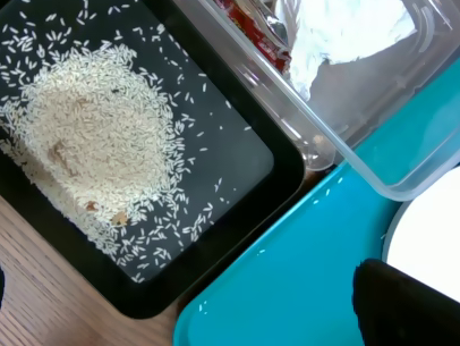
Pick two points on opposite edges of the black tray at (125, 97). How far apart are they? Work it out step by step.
Physical span ~ 19.9 cm
Opposite edges: (9, 202), (198, 33)
Span in the image = sqrt((198 - 9)**2 + (202 - 33)**2) = 254 px
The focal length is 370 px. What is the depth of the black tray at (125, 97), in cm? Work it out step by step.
Depth = focal length * physical span / span in the image = 370 * 19.9 / 254 = 29.0 cm
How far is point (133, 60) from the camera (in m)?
0.302
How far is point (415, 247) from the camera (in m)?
0.337
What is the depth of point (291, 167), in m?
0.310
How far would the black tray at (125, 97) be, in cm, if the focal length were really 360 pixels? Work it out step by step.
Depth = focal length * physical span / span in the image = 360 * 19.9 / 254 = 28.2 cm
